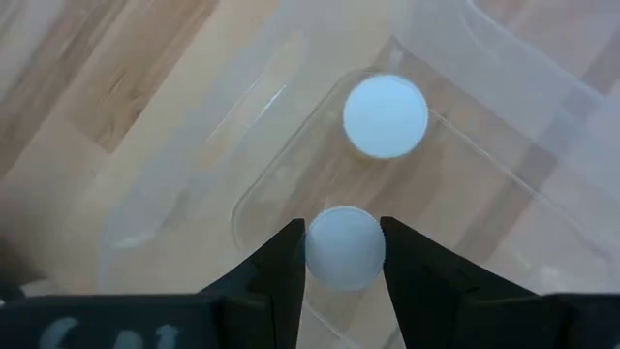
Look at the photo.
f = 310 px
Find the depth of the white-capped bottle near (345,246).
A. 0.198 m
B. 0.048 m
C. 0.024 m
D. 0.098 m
D
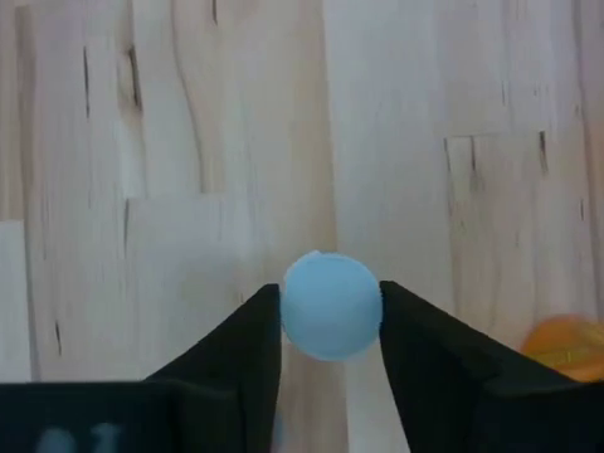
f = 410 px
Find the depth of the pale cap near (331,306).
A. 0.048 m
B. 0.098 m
B
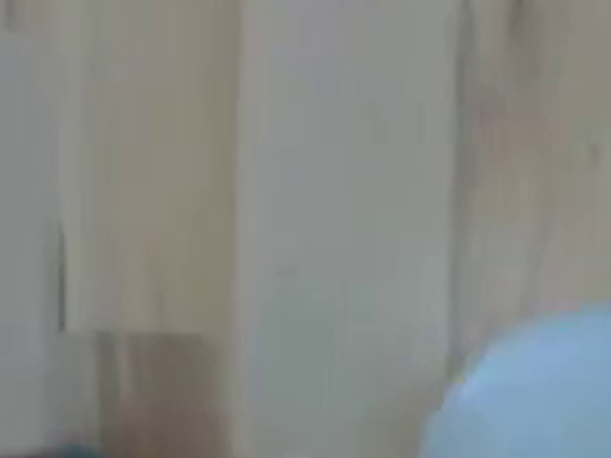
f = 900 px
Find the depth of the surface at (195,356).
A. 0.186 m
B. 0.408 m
A
